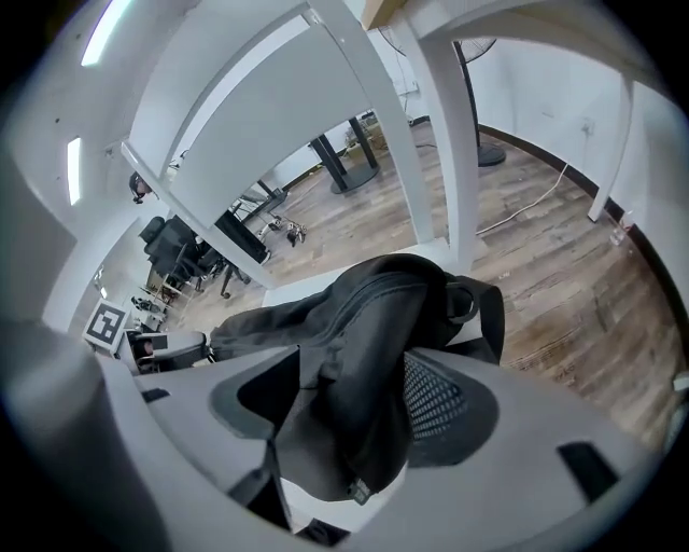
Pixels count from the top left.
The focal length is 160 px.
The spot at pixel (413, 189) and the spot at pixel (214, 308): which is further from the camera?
spot at pixel (214, 308)
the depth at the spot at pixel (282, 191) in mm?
2723
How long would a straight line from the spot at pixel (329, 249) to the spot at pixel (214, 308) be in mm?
1760
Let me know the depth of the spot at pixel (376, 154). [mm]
1647
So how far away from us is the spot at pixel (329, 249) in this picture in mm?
1083
